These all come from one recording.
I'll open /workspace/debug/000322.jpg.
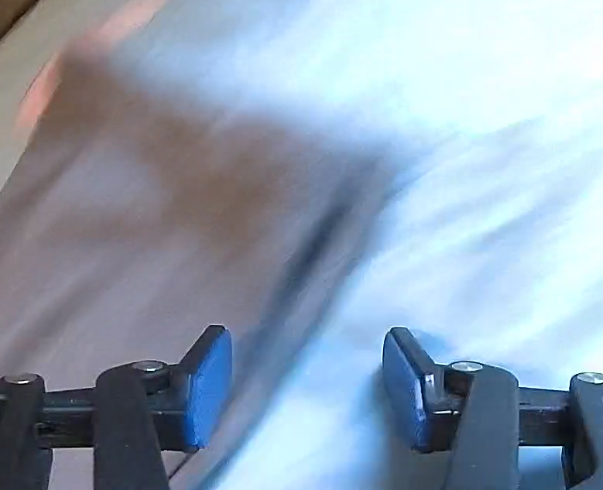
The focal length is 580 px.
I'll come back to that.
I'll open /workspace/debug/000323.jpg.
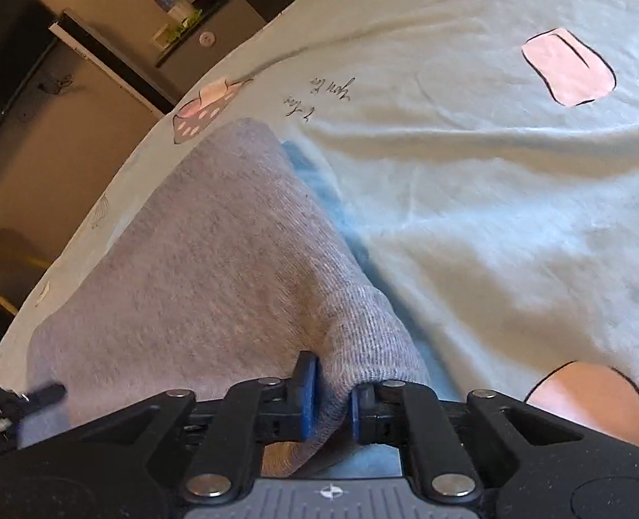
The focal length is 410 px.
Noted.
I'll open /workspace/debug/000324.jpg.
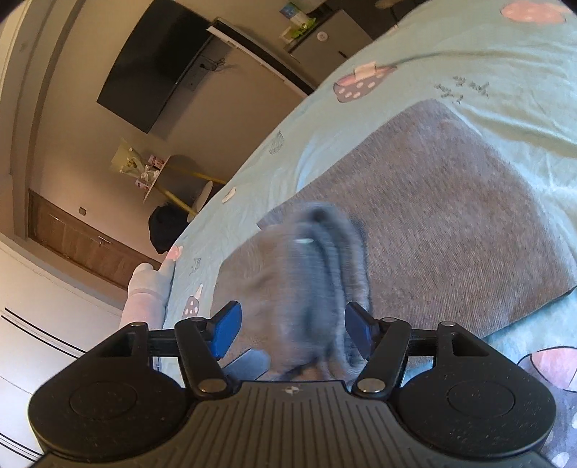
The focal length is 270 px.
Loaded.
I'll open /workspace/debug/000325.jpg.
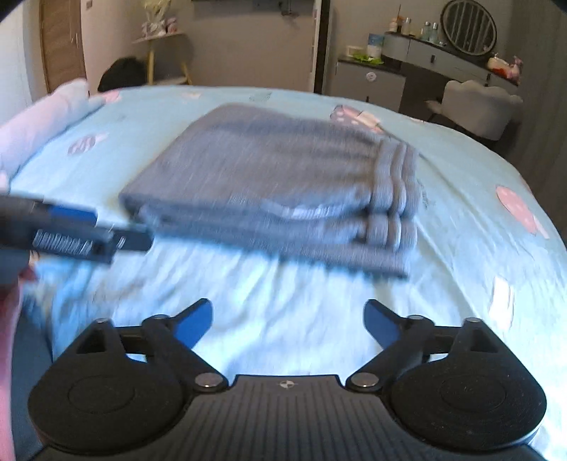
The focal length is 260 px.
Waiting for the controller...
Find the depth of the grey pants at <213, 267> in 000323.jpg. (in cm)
approx. 20.4 centimetres
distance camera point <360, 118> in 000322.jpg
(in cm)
approx. 20.6 centimetres
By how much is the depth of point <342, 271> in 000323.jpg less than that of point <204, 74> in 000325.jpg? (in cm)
151.9 centimetres
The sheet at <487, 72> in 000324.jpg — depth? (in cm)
approx. 21.8 centimetres
